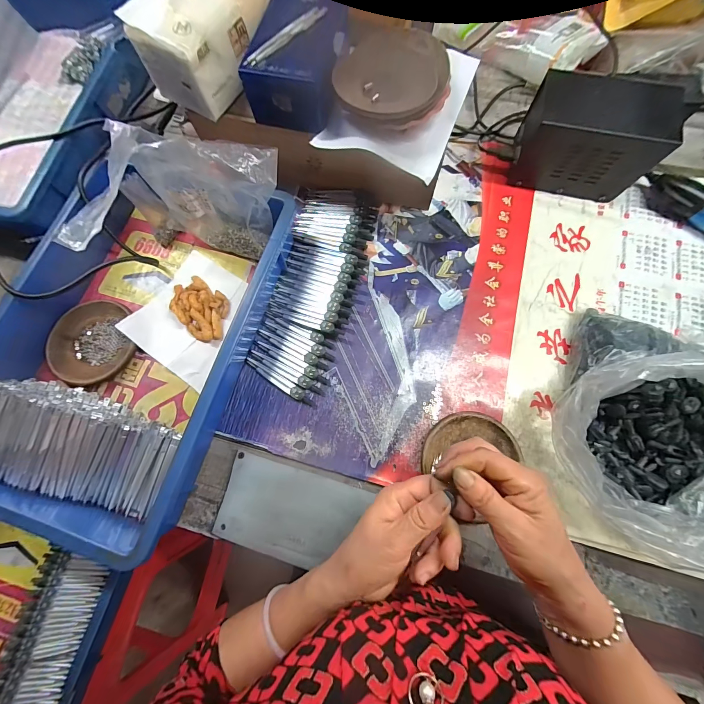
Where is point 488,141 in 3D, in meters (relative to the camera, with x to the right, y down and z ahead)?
(0.212, -0.328, 0.497)

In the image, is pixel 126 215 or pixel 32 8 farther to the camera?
pixel 32 8

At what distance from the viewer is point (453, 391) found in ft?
1.311

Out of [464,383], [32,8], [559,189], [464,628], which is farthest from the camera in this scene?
[32,8]

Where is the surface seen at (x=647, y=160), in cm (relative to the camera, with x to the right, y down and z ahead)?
(36.5, -23.6, 39.4)

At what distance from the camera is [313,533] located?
13.91 inches

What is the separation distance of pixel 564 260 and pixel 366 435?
36.5 centimetres

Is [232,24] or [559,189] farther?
[559,189]

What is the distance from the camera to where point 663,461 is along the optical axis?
34.3cm

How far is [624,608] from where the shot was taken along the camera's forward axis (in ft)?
1.095

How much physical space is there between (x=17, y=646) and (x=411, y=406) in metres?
0.618

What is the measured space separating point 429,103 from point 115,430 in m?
0.504

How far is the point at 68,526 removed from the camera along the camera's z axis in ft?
1.090

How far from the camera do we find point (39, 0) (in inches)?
22.21

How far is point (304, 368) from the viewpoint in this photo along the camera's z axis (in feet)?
1.345

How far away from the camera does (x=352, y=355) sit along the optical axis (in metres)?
0.421

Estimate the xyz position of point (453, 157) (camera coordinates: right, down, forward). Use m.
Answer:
(0.156, -0.299, 0.491)

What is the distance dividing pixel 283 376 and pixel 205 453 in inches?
5.01

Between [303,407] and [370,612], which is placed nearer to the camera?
[370,612]

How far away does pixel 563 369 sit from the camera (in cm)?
40.6

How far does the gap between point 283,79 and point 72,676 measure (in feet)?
2.494

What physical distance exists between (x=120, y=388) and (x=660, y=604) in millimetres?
656

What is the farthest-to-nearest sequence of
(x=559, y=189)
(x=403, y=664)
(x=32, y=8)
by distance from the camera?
(x=32, y=8)
(x=559, y=189)
(x=403, y=664)
